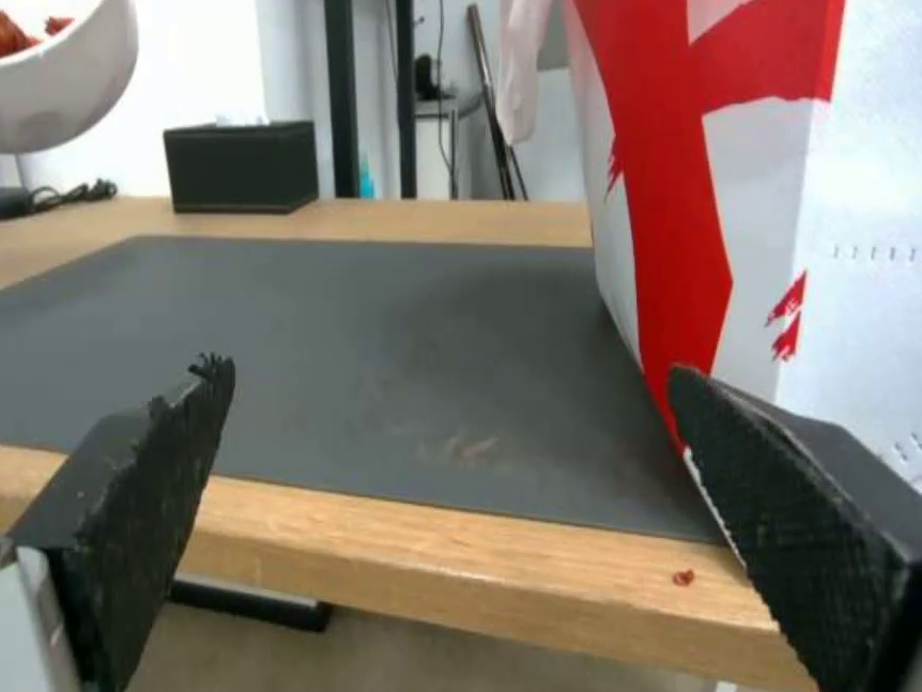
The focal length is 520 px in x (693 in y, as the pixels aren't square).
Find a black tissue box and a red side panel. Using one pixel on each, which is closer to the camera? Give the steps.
Black tissue box: pixel (241, 166), depth ≈ 79.1 cm
Red side panel: pixel (687, 162), depth ≈ 20.7 cm
Depths: 20.7 < 79.1
Answer: red side panel
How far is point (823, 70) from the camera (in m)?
0.166
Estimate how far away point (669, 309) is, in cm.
23.1
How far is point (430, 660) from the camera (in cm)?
118.0
